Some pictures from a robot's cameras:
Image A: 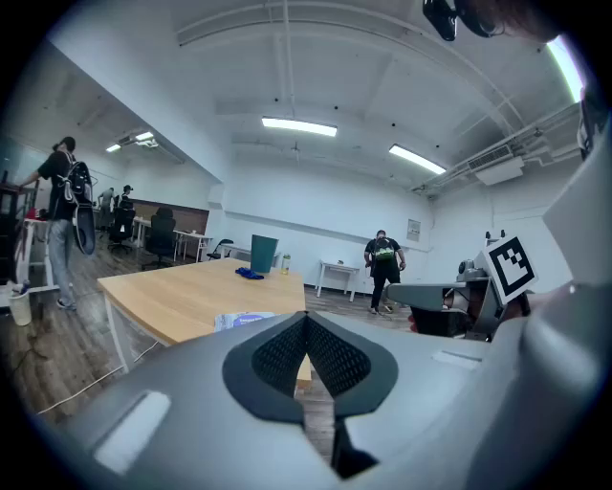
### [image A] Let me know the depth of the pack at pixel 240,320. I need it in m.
approx. 0.37 meters

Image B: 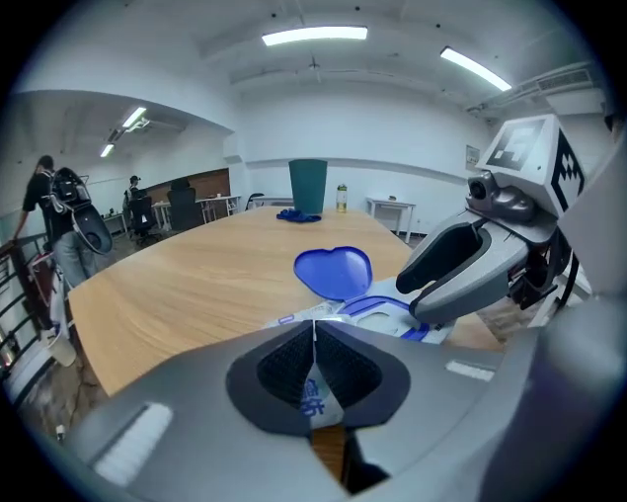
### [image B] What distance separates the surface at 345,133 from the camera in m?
approx. 2.30 meters

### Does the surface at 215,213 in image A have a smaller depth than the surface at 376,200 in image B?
no

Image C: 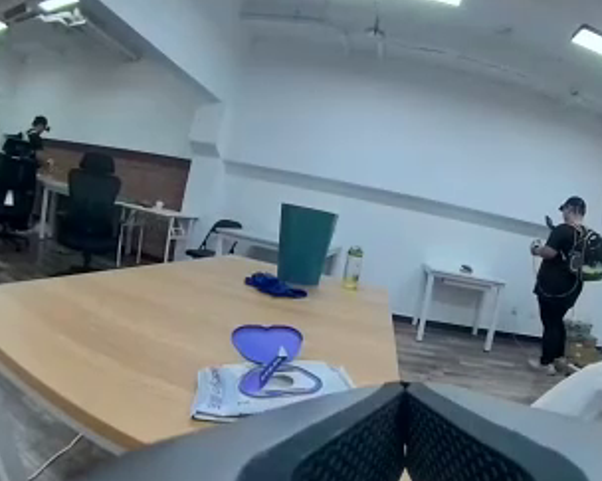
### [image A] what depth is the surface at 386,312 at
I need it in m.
approx. 2.45 meters

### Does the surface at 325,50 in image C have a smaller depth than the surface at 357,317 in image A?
no

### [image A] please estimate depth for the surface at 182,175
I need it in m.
approx. 3.23 meters

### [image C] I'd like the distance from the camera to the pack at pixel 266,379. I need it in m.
approx. 0.38 meters

